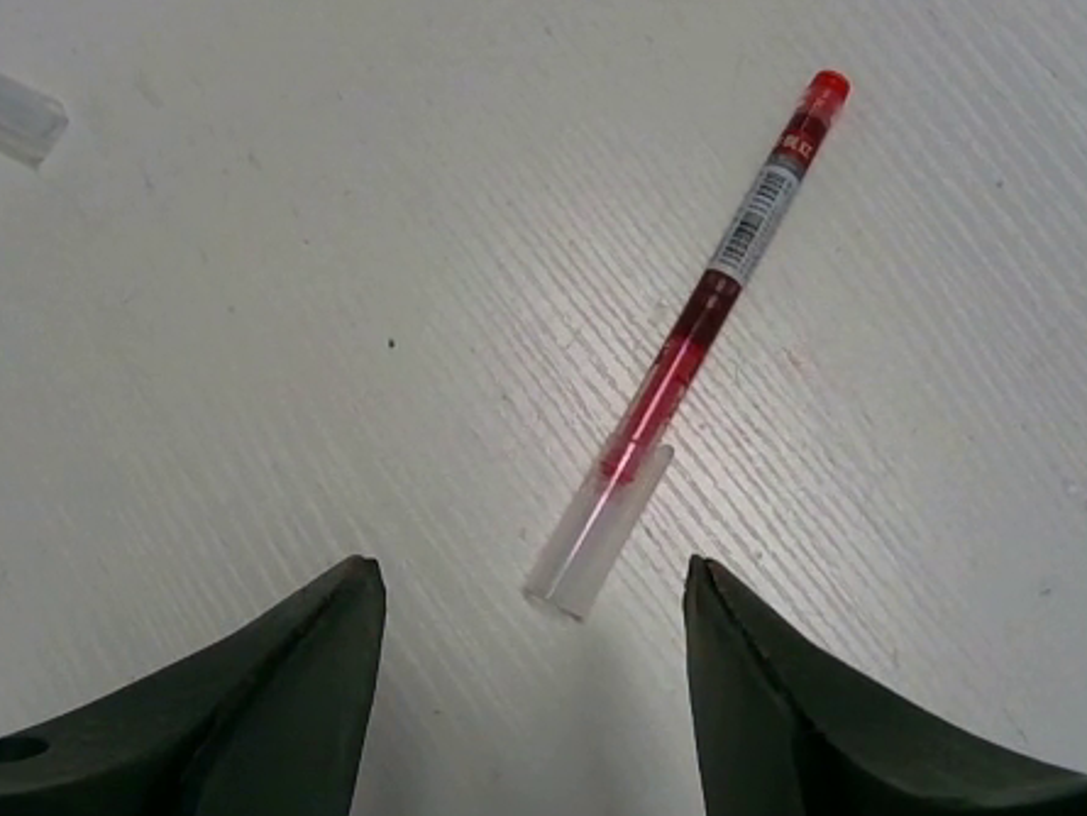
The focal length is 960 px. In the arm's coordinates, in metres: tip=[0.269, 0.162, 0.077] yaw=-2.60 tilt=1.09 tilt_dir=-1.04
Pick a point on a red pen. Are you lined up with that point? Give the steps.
Red pen: at (575, 565)
Going straight down, the gripper lands at: (541, 608)
Gap right in the picture ≈ 0.007 m
Gap up in the picture ≈ 0.010 m
Picture right, in the arm's axes = (cos(yaw), sin(yaw)) = (cos(-2.60), sin(-2.60)) = (-0.857, -0.516)
Picture up, in the arm's axes = (-sin(yaw), cos(yaw)) = (0.516, -0.857)
Move = gap right × picture right + gap up × picture up = 0.007 × (-0.857, -0.516) + 0.010 × (0.516, -0.857) = (-0.001, -0.012) m
Target = tip + move = (0.269, 0.162) + (-0.001, -0.012) = (0.268, 0.150) m
Distance to move = √((-0.001)² + (-0.012)²) = 0.012 m
Lined up (within 0.02 m)? 0.012 < 0.02, so yes
